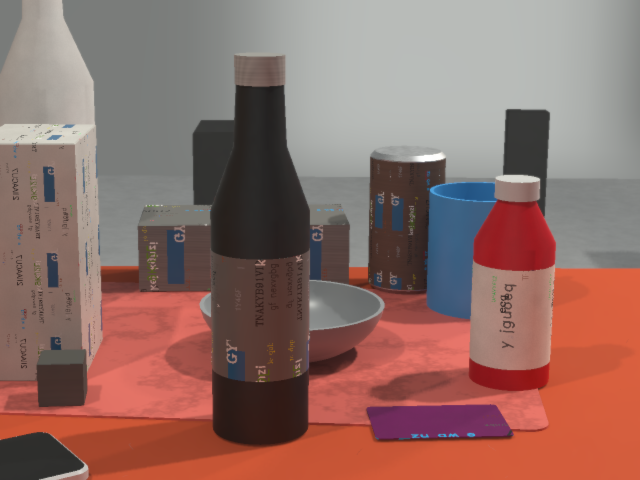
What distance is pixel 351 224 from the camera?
4544mm

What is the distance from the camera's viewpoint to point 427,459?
0.722m

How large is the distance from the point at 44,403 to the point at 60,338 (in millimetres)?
57

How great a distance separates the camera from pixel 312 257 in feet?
3.510

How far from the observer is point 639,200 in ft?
16.548

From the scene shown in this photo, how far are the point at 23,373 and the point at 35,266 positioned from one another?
0.252 ft

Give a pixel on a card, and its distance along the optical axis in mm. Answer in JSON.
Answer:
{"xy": [438, 422], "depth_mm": 773}

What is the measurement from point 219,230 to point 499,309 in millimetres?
214

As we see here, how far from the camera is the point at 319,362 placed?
887mm

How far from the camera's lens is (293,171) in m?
0.723

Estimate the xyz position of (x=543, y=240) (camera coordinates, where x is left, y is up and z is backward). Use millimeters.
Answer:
(-149, 0, -817)

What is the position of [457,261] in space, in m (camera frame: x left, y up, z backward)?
(-0.111, -0.017, -0.990)

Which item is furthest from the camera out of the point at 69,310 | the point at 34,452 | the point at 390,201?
the point at 390,201

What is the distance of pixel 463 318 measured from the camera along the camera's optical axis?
39.28 inches

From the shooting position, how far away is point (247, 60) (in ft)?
2.301

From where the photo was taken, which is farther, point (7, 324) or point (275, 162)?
point (7, 324)

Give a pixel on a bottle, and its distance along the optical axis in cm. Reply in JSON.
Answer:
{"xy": [512, 290], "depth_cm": 81.7}

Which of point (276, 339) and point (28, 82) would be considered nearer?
point (276, 339)

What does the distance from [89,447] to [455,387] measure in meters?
0.255
